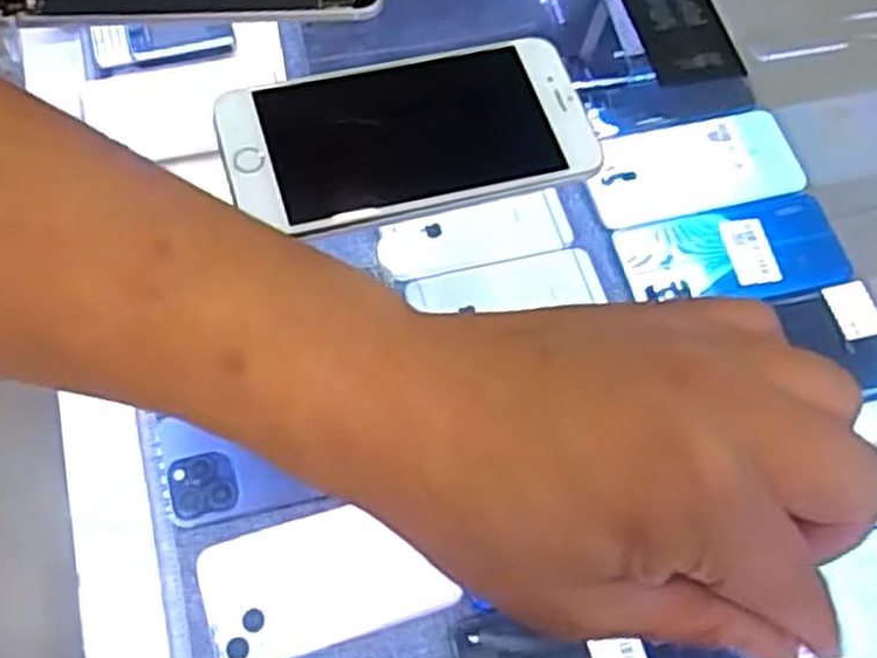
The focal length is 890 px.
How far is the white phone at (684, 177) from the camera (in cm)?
66.7
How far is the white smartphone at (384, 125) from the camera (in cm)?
32.6
